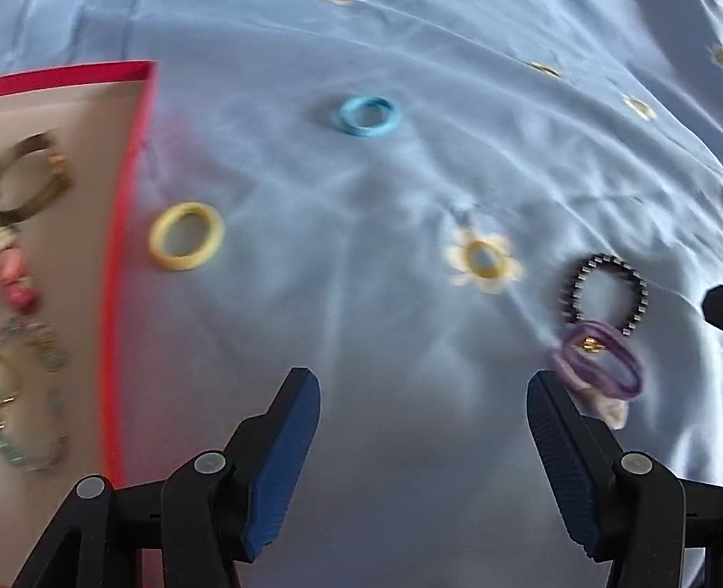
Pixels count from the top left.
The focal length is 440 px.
When you look at this picture and think about how far things are from the camera, which would you say is nearer, pixel (x=685, y=251) or pixel (x=244, y=37)?
Answer: Pixel (x=685, y=251)
camera to pixel (x=101, y=13) distance pls
Answer: About 11.4 inches
I'm trying to tell which is farther from the camera, pixel (x=562, y=491) or pixel (x=143, y=14).
Answer: Pixel (x=143, y=14)
